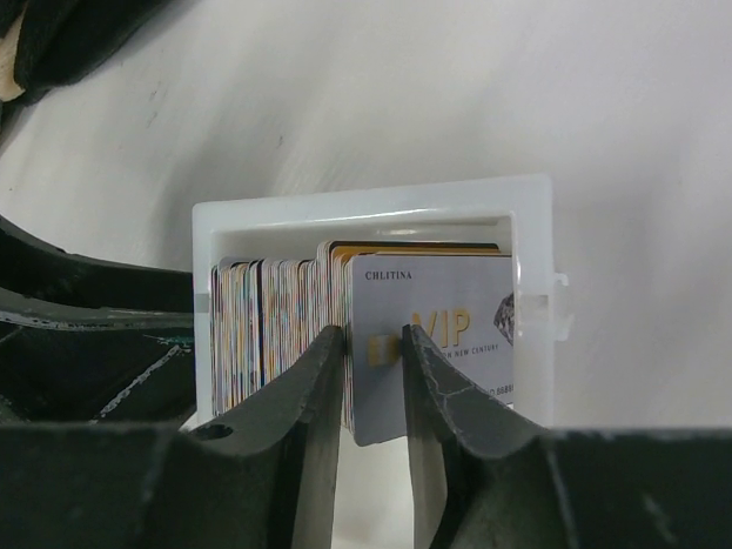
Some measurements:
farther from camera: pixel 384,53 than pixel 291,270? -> yep
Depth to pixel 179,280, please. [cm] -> In this image, the depth of pixel 179,280 is roughly 24.8 centimetres.
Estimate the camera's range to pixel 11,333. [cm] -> The distance from the camera to pixel 11,333 is 15.9 centimetres.
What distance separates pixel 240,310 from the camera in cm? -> The camera sees pixel 240,310 at a depth of 16.7 centimetres.
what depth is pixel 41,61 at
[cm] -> Pixel 41,61 lies at roughly 31.3 centimetres from the camera.
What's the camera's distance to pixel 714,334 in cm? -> Pixel 714,334 has a depth from the camera of 17.7 centimetres.
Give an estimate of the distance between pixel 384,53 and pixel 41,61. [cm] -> Between pixel 384,53 and pixel 41,61, the distance is 22.5 centimetres.
